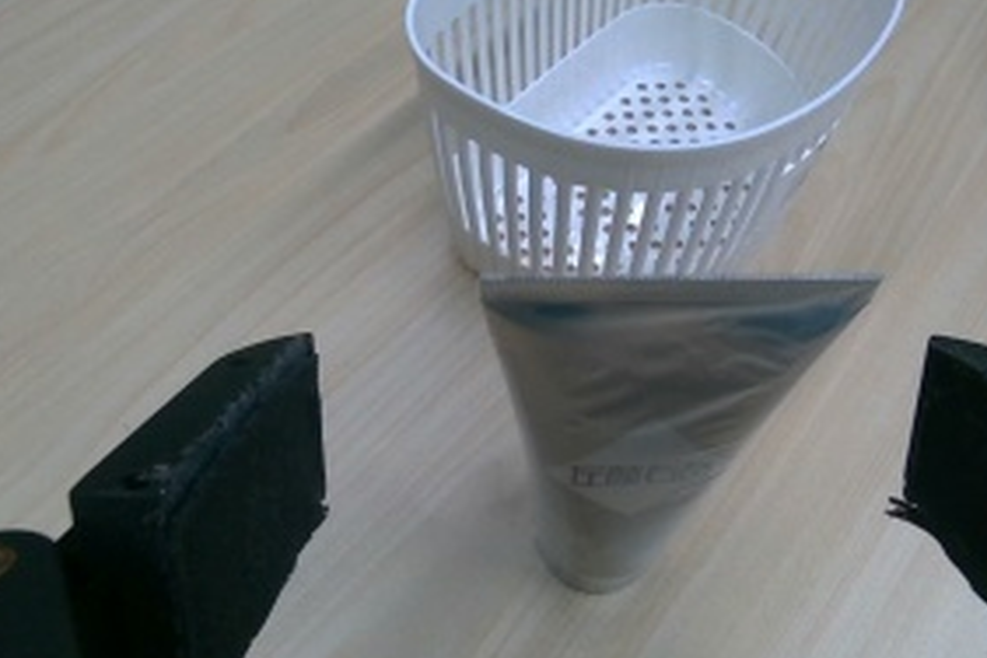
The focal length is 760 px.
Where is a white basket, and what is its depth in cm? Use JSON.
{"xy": [649, 36], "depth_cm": 32.6}
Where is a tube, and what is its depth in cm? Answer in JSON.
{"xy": [656, 365], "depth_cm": 12.7}
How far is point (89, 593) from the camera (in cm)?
6.6
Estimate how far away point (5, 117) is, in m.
0.317
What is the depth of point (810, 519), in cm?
24.4
